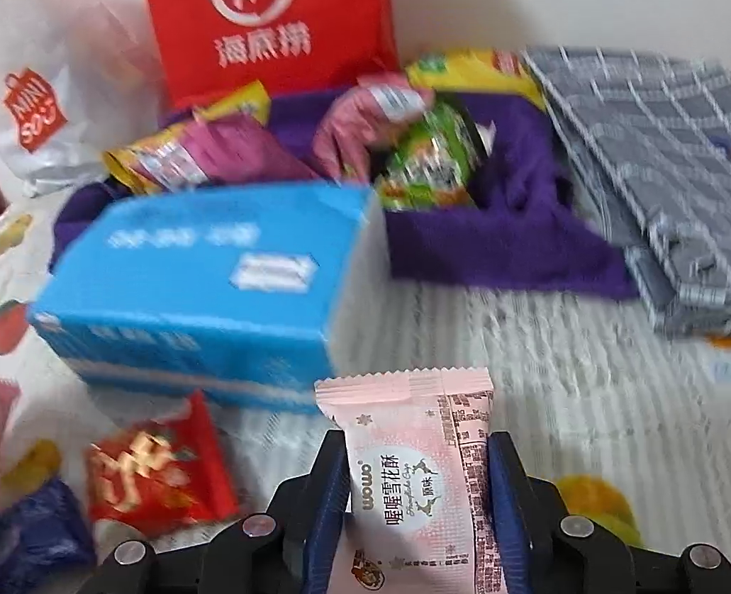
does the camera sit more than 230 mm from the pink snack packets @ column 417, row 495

no

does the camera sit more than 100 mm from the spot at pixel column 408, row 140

yes

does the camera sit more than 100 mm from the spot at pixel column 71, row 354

yes

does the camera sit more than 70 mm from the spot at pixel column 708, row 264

yes

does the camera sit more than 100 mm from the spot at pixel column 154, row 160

yes

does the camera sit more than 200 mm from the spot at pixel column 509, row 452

no

